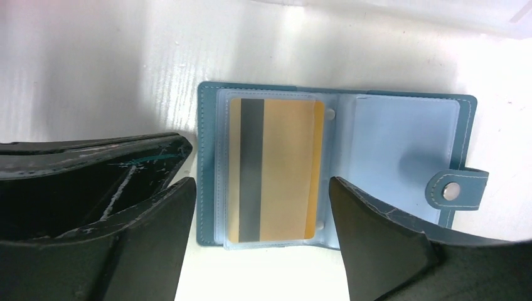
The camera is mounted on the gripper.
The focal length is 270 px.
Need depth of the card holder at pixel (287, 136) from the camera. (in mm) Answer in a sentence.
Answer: In this image, the depth of the card holder at pixel (287, 136) is roughly 156 millimeters.
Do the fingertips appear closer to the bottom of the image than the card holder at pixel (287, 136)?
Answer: Yes.
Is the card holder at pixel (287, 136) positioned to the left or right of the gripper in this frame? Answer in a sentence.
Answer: Horizontally, the card holder at pixel (287, 136) is offset from the gripper to the right.
